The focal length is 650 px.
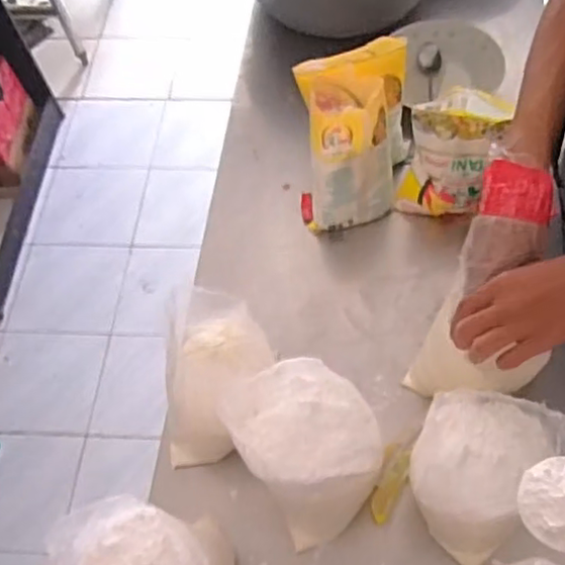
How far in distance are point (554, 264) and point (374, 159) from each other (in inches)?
14.06

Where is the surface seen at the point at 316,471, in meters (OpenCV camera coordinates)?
(0.031, 0.168, 0.553)

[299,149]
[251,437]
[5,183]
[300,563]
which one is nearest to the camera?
[251,437]

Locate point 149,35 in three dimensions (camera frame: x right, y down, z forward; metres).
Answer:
(-0.478, -0.894, 2.730)

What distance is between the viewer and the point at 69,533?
546 mm

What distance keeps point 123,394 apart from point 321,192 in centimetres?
111.3

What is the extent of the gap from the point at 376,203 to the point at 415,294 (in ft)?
0.472

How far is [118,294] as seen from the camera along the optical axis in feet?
6.392

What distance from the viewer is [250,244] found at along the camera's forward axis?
3.031 ft

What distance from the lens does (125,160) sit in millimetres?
2270

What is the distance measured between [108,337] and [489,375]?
1399mm

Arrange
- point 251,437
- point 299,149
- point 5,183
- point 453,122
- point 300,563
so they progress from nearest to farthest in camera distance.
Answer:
point 251,437
point 300,563
point 453,122
point 299,149
point 5,183

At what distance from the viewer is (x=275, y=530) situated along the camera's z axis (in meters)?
0.701

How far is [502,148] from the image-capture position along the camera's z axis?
616 mm

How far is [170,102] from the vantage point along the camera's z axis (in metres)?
2.332

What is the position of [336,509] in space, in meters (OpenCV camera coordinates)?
(0.060, 0.253, 0.683)

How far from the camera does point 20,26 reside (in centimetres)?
264.8

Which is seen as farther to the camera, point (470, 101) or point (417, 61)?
point (417, 61)

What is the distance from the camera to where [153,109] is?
234.2cm

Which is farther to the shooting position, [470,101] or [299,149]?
[299,149]

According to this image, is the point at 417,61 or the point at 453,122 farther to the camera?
the point at 417,61

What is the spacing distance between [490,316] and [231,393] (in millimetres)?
252

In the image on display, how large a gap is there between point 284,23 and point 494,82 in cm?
35.0
